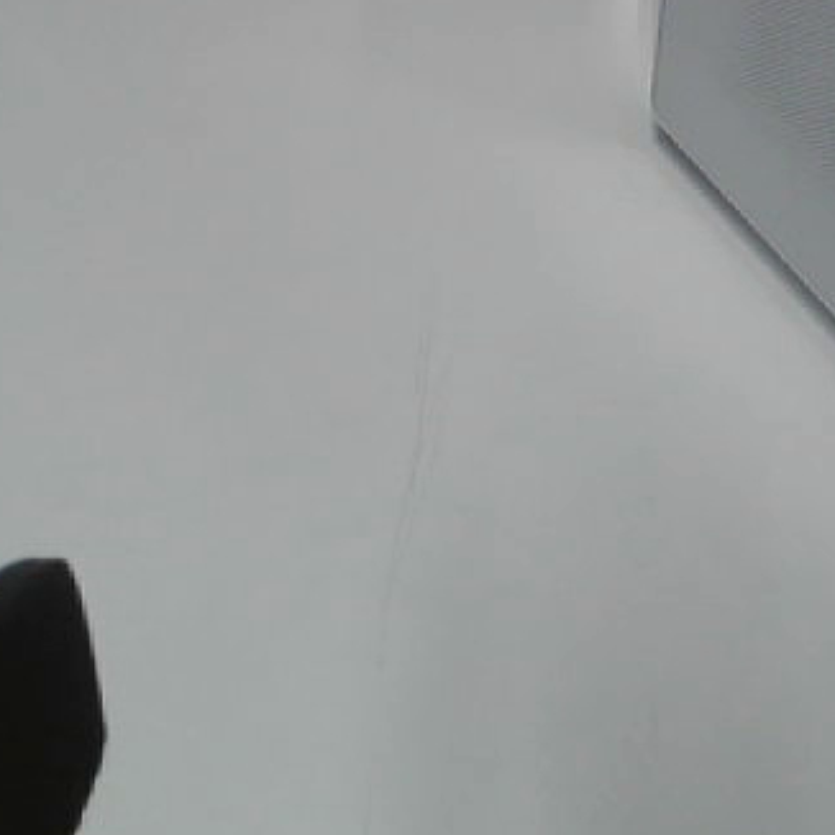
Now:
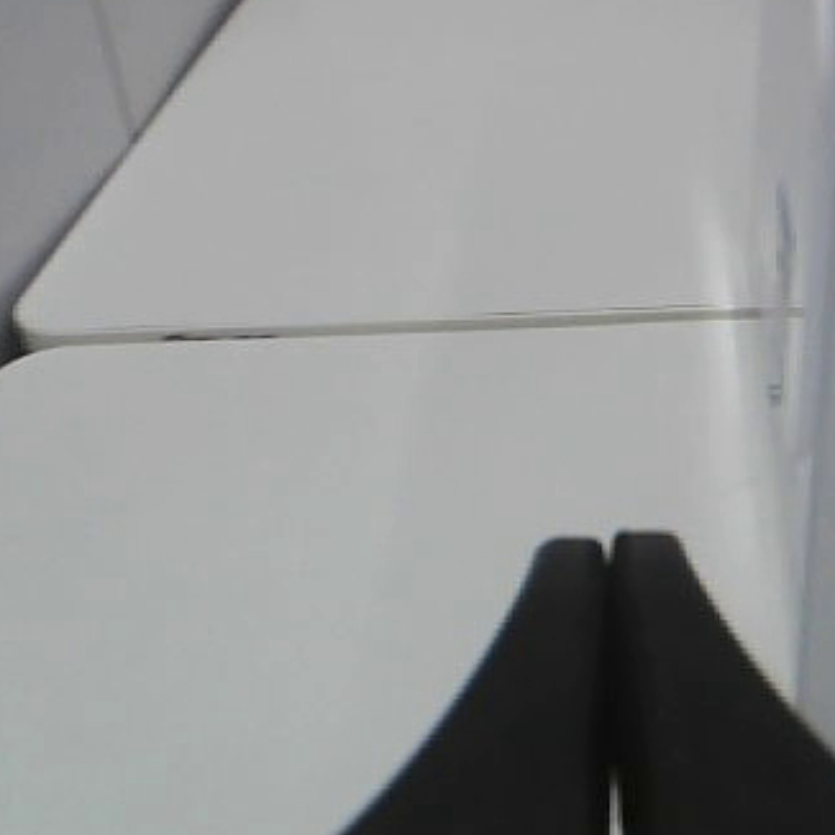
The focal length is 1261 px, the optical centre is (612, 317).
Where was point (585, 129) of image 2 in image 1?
out of view
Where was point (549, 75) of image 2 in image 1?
out of view
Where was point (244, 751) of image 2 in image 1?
[260, 109]
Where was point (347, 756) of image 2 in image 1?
[334, 117]
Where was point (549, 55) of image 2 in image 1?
out of view
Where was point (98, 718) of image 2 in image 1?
[150, 81]
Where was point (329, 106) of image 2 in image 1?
out of view
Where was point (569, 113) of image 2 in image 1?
out of view
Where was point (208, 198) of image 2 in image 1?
out of view
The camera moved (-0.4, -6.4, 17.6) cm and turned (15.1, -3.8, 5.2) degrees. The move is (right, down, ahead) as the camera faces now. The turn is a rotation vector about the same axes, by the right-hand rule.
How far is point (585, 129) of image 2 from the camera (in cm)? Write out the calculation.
In image 1: out of view, so can't triangulate
Depth by eye ≈ 76.3 cm
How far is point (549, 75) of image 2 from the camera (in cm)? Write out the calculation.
In image 1: out of view, so can't triangulate
Depth by eye ≈ 83.8 cm
